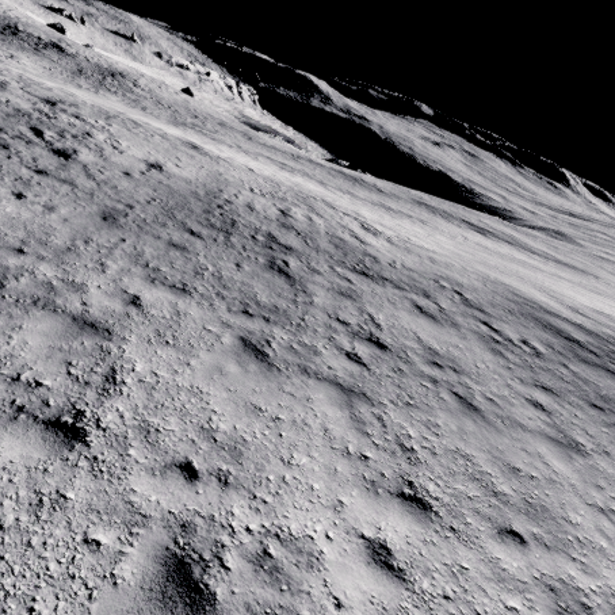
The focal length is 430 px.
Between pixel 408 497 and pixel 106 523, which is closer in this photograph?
pixel 106 523

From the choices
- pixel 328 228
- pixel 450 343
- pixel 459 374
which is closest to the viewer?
pixel 459 374

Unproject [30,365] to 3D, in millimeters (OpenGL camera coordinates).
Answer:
(-3370, -703, -5813)

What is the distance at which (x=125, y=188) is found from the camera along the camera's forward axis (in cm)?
1312

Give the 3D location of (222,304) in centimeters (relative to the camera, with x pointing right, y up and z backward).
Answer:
(-161, 8, -880)

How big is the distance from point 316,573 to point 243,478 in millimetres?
1319

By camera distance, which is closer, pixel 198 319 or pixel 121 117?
pixel 198 319

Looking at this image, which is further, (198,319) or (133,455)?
(198,319)

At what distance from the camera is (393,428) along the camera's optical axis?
6658 millimetres

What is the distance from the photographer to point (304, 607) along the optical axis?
388cm

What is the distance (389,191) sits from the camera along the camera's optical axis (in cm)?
5591

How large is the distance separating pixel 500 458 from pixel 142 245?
8420 mm

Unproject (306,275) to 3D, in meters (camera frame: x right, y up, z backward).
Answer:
(0.04, 0.84, -11.42)

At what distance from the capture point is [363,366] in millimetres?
8142

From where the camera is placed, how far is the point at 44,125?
16.3 metres

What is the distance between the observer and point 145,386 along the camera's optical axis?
601 centimetres

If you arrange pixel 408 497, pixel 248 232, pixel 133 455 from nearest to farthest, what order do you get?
pixel 133 455
pixel 408 497
pixel 248 232

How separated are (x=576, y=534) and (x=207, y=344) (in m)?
6.11

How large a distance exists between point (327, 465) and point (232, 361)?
94.6 inches

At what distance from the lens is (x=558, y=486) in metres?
6.44

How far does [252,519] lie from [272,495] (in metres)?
0.41

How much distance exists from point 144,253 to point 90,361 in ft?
13.3

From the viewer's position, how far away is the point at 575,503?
6.19 metres
